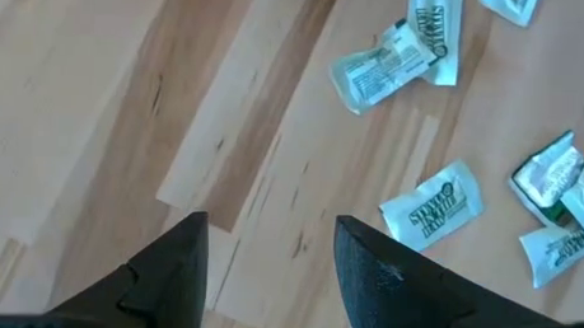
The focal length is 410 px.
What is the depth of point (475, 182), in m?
0.24
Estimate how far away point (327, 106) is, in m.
0.23
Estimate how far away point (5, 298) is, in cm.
19.6
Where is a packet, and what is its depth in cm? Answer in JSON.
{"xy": [428, 212], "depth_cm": 23.4}
